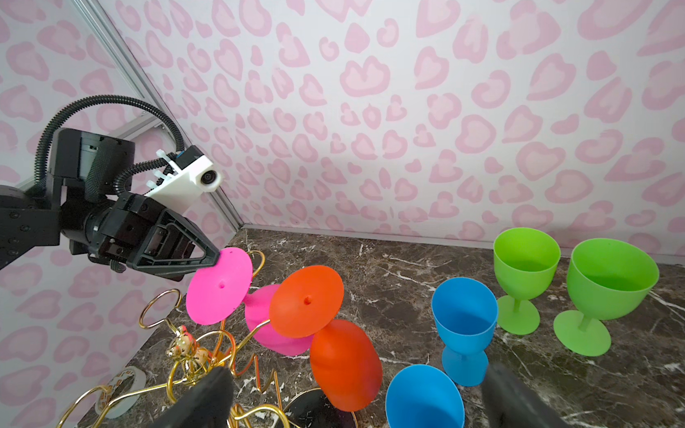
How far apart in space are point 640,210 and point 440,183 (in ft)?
1.133

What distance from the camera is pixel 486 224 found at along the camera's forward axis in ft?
2.003

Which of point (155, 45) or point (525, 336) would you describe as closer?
point (525, 336)

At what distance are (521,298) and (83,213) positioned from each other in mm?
585

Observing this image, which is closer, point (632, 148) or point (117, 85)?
point (632, 148)

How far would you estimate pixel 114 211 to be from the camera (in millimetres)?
286

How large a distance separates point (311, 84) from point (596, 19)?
45.7 centimetres

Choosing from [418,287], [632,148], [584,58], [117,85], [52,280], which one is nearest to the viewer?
[584,58]

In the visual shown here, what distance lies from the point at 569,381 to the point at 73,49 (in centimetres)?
113.2

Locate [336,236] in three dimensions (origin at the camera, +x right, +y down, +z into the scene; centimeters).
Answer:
(-1.4, 6.2, 79.0)

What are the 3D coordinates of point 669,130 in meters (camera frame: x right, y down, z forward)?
(0.480, -0.115, 0.383)

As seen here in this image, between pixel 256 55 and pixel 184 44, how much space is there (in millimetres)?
187

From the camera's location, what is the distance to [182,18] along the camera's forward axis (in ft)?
2.001

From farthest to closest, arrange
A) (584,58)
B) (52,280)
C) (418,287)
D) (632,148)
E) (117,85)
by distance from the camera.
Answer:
(117,85)
(52,280)
(418,287)
(632,148)
(584,58)

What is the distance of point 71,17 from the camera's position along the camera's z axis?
649mm

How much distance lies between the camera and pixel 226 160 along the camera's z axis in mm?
843

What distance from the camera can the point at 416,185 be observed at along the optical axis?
2.055 ft

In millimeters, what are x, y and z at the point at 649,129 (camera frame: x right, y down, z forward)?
(460, -118, 393)

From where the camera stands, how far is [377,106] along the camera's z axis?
0.552 meters

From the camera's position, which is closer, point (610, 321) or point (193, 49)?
point (610, 321)

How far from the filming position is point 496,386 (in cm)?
8.2

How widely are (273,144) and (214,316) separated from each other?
21.04 inches

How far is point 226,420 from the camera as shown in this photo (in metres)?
0.091
